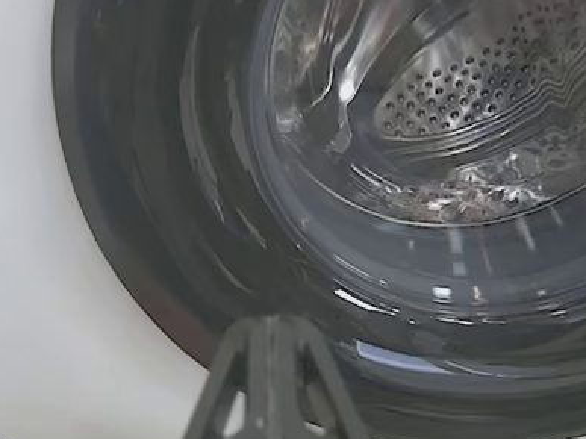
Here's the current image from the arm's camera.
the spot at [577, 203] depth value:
0.483m
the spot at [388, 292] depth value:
0.474m
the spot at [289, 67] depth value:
0.418m
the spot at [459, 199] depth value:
0.482m
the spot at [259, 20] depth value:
0.391m
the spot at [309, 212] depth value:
0.455m
